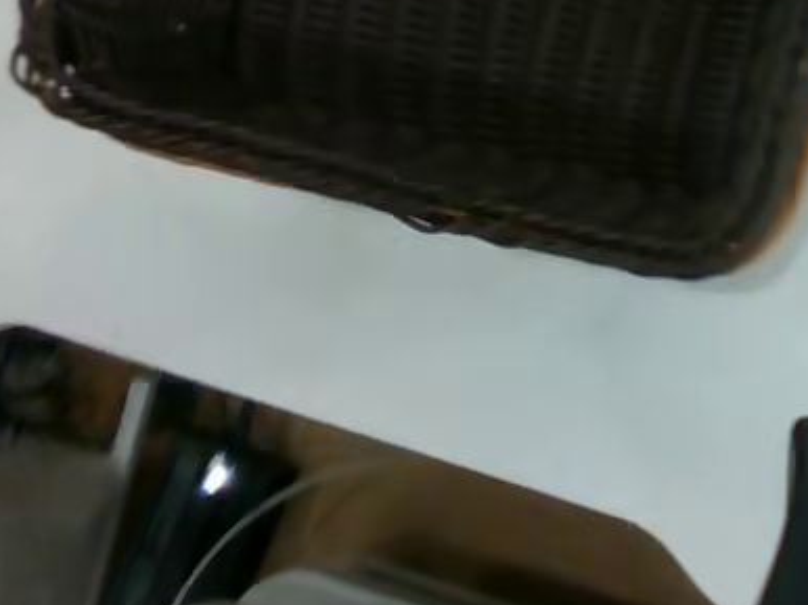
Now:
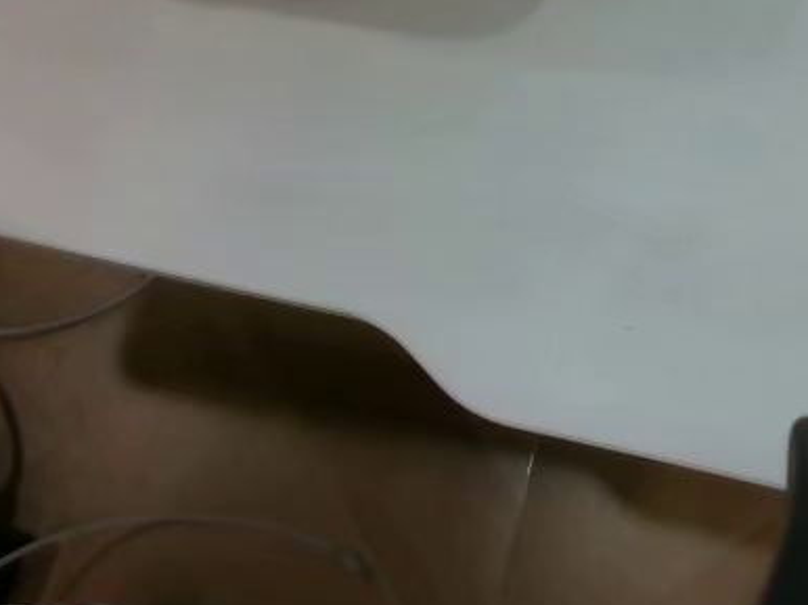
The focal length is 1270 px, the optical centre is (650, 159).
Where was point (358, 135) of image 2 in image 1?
[638, 362]
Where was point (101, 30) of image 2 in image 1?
[439, 259]
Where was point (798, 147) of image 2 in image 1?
out of view
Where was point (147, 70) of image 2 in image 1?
[474, 295]
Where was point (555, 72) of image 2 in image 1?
[800, 320]
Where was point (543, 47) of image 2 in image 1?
[790, 297]
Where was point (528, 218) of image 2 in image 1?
[773, 445]
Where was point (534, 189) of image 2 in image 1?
[779, 420]
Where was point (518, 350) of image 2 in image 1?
[762, 555]
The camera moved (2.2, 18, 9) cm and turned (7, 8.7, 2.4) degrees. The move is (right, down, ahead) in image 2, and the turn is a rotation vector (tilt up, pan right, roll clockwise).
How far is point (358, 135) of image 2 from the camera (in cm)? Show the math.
Match in image 1: (638, 362)
Lens distortion: small
With the camera's turn undone = (638, 362) rotated by (-7, -8.7, -2.4) degrees = (452, 534)
Parallax in y = 534 − 135 = 399 px
Pixels from centre = 534 − 159 = 375 px
Depth = (focal length × move down − pixels from centre × move ahead) ÷ parallax = (1270 × 18 − 375 × 9) ÷ 399 = (22860 − 3375) ÷ 399 = 19485 ÷ 399 = 48.8 cm
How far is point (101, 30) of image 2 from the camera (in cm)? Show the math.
Match in image 1: (439, 259)
Lens distortion: small
With the camera's turn undone = (439, 259) rotated by (-7, -8.7, -2.4) degrees = (236, 438)
Parallax in y = 438 − 30 = 408 px
Pixels from centre = 438 − 159 = 279 px
Depth = (focal length × move down − pixels from centre × move ahead) ÷ parallax = (1270 × 18 − 279 × 9) ÷ 408 = (22860 − 2511) ÷ 408 = 20349 ÷ 408 = 49.9 cm
